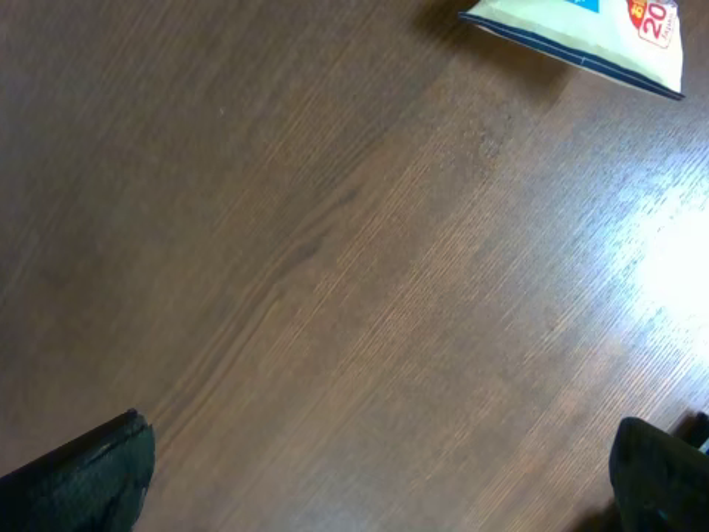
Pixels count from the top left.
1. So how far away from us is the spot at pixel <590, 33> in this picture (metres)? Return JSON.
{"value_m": 0.268}
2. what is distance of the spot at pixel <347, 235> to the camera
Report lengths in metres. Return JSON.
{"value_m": 0.361}
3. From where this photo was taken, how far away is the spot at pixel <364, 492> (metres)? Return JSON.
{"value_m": 0.388}
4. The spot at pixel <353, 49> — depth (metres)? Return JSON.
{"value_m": 0.344}
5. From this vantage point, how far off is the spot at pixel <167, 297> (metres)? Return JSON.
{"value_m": 0.379}
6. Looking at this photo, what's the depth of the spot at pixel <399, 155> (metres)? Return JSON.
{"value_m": 0.351}
